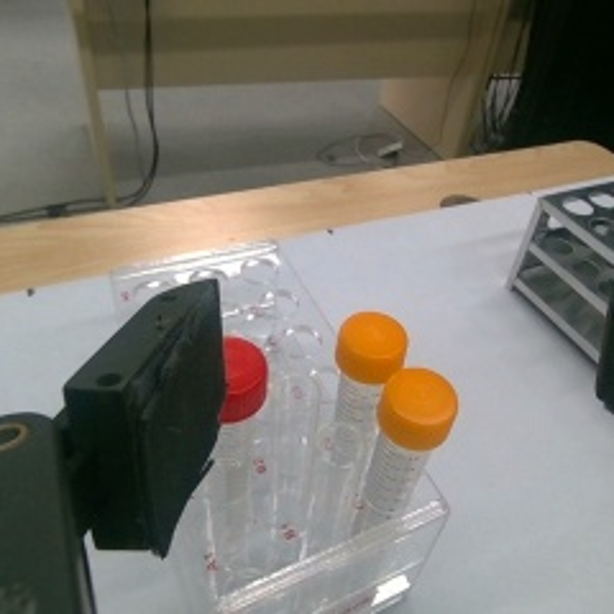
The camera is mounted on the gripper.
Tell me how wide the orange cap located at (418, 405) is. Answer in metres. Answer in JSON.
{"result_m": 0.020}
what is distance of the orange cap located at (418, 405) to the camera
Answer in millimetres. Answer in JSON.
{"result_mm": 147}
